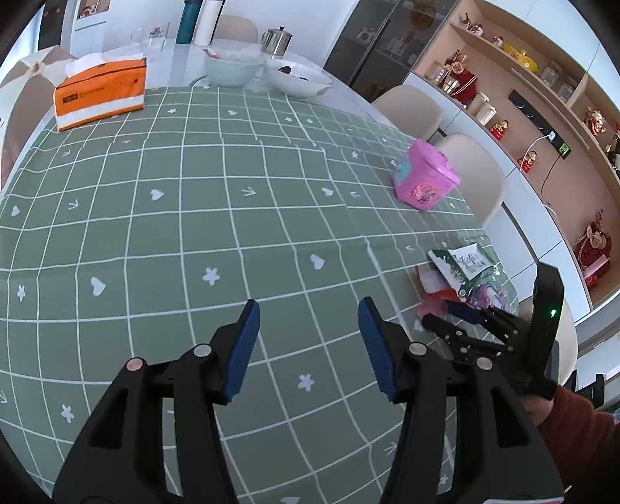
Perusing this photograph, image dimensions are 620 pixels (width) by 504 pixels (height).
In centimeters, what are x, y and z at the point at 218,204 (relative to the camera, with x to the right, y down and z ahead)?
(-8.7, -4.2, 21.9)

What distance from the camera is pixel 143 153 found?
214mm

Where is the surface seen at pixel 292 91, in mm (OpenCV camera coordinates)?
(-30, -311, 401)

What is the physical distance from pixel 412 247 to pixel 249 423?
281mm

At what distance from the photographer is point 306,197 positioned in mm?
272

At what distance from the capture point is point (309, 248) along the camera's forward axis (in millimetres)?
232

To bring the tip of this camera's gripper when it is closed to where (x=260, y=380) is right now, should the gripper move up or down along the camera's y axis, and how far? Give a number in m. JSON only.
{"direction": "down", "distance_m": 0.062}

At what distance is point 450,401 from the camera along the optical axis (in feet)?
0.628

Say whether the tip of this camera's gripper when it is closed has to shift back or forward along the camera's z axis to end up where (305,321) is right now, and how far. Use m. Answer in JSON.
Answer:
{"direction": "forward", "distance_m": 0.060}

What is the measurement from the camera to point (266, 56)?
0.665 meters

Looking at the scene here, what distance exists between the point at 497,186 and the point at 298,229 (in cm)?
100.9

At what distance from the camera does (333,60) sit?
1525 mm

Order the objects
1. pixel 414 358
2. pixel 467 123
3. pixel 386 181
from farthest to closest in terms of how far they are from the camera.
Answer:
pixel 467 123 > pixel 386 181 > pixel 414 358

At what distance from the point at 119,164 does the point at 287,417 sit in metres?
0.299

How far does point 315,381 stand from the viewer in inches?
6.47

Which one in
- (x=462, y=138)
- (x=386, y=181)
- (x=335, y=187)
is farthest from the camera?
(x=462, y=138)

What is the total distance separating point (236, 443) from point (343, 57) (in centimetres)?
212.3

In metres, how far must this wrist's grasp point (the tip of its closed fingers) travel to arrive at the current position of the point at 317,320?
0.070

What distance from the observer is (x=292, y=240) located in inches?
9.07

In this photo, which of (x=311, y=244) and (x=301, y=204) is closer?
(x=311, y=244)

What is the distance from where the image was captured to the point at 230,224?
212mm

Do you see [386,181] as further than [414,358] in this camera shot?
Yes

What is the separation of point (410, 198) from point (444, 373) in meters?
0.332

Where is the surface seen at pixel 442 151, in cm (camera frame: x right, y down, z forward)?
(57.3, -41.0, 83.6)

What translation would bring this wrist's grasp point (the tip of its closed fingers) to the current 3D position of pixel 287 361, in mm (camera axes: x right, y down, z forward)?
(-15, 52, 36)

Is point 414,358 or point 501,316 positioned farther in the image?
point 501,316

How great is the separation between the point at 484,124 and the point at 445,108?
27.3cm
